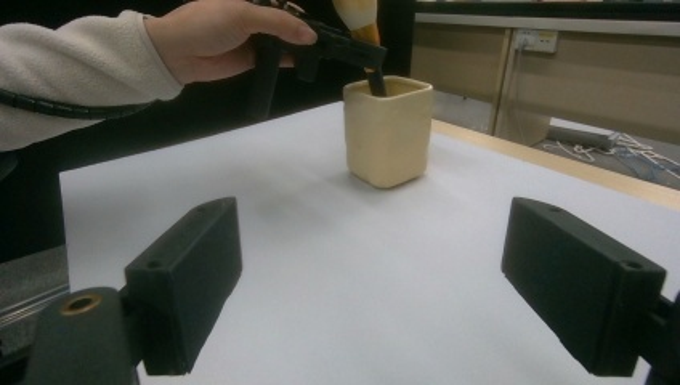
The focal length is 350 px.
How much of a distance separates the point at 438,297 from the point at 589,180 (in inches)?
12.31

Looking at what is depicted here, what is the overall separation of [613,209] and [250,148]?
461mm

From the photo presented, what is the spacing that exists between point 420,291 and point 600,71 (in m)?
1.59

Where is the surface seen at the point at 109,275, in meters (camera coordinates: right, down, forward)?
(-0.202, 0.073, 0.304)

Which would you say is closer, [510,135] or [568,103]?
[568,103]

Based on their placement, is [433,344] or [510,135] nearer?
[433,344]

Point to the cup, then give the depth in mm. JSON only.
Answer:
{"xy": [388, 130], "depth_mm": 369}

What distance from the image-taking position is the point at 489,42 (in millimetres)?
1661

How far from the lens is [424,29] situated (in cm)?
190.4

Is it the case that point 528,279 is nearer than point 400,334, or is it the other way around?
point 528,279

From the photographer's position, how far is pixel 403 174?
0.41 m

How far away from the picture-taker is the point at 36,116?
30.0 centimetres

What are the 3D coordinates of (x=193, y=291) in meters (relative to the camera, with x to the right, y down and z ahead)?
(-0.030, 0.020, 0.070)

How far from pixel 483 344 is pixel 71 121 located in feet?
1.29

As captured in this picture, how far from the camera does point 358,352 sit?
23.1 cm

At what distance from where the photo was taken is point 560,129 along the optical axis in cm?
217.8

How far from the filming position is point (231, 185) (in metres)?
0.44

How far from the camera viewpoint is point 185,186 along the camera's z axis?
43.7 centimetres
